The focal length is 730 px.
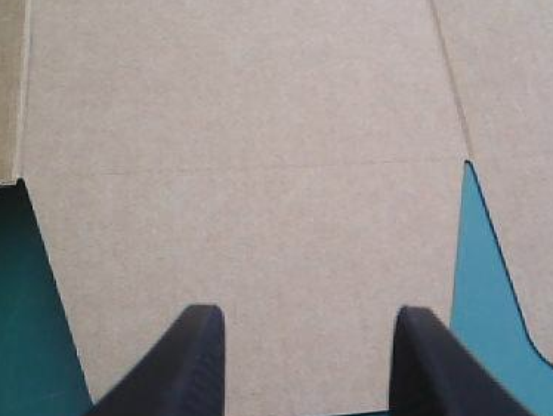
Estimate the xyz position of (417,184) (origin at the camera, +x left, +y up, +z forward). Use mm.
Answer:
(-59, 10, 304)

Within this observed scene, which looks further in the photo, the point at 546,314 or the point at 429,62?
the point at 429,62

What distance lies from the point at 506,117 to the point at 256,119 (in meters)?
0.11

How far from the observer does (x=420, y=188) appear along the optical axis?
304 millimetres

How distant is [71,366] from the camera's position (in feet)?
0.89

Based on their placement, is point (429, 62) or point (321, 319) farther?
point (429, 62)

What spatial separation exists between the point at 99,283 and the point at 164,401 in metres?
0.20

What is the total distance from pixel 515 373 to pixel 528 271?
0.04 m

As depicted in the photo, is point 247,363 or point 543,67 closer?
point 247,363

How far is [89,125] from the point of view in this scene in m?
0.31

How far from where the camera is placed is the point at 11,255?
290 millimetres

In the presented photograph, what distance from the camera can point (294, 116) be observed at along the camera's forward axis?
12.52 inches

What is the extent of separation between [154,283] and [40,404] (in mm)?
57

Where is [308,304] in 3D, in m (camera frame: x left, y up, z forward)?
(-0.012, -0.036, 0.279)

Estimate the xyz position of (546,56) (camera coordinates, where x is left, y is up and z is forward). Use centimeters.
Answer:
(-12.6, 7.0, 33.4)

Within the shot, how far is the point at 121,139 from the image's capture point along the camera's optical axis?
1.017 ft

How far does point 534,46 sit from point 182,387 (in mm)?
295

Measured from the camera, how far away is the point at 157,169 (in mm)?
304

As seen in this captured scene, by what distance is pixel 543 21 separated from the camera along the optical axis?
0.34 metres

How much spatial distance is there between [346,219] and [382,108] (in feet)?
0.19

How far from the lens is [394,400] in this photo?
0.389ft
